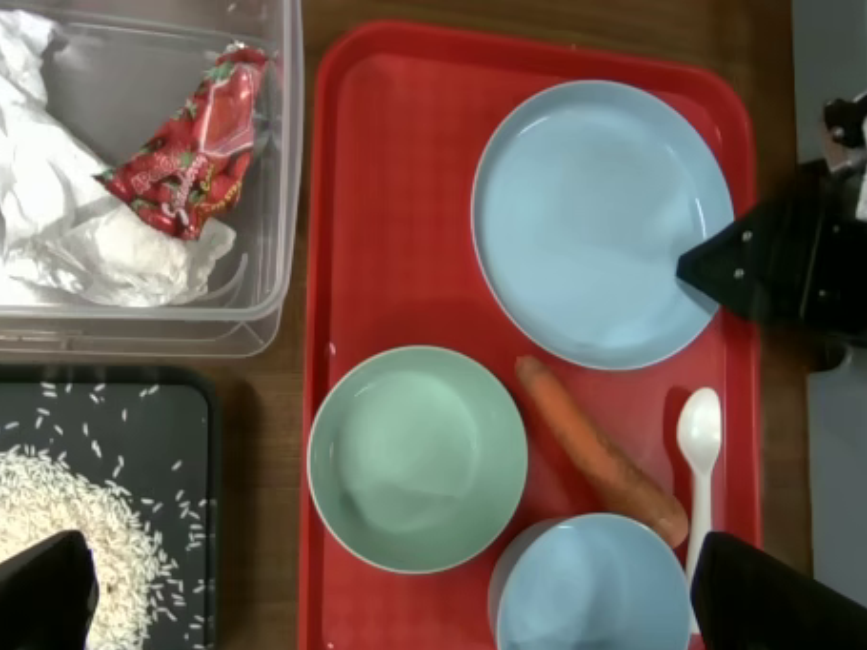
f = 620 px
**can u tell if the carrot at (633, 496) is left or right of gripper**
right

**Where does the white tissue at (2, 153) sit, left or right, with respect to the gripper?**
left

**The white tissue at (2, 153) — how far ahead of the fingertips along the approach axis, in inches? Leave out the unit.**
9.3

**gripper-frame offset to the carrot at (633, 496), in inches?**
5.5 to the right, 6.7 down, 8.6 forward

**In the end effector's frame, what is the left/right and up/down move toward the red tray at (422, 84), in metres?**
0.014 to the right, 0.048 up

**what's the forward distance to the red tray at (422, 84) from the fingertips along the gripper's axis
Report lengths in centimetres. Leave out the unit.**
35.1

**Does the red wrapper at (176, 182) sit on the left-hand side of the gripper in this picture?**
Yes.

